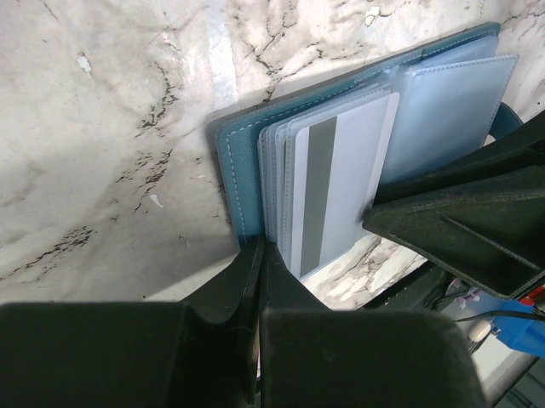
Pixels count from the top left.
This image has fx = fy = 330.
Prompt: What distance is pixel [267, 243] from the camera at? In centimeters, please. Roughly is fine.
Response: Pixel [267, 243] sits about 14 cm away.

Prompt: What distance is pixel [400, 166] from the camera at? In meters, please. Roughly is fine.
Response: Close to 0.17 m.

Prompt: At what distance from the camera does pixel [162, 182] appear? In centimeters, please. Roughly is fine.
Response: Looks like 11 cm.

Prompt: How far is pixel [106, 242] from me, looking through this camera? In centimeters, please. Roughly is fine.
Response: Roughly 11 cm from the viewpoint.

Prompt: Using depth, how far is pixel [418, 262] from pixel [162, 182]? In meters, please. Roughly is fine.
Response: Roughly 0.25 m in a straight line.

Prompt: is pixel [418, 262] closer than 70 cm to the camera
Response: yep

